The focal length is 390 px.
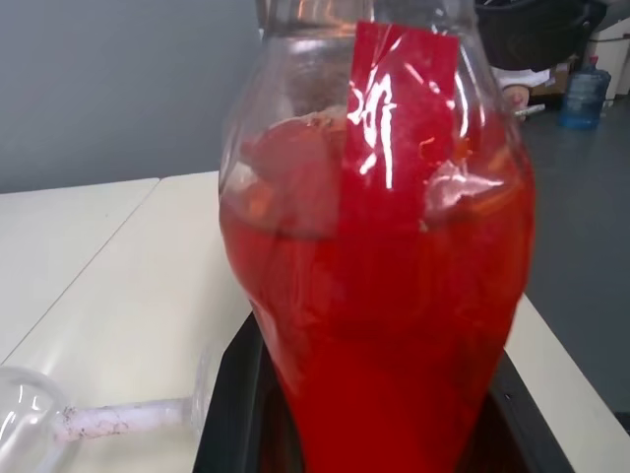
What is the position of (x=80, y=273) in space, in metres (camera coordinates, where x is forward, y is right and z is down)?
(0.381, -0.231, 0.033)

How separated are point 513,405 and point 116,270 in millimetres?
389

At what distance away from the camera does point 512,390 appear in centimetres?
6.3

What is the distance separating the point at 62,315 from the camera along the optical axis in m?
0.327

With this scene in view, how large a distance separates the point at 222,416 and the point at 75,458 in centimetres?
20.8

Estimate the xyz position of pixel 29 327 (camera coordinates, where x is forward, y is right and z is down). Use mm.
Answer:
(317, -236, 73)

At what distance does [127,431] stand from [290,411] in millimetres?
164

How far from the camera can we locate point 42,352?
11.48 inches

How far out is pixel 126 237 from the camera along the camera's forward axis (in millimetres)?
434

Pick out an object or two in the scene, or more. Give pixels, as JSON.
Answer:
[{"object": "wine glass", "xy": [59, 419]}, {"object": "drink", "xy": [385, 325]}]

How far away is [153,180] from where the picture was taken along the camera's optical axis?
0.589 m

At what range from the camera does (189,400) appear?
0.641ft

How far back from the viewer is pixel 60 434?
0.181 meters

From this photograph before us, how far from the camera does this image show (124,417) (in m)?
0.186
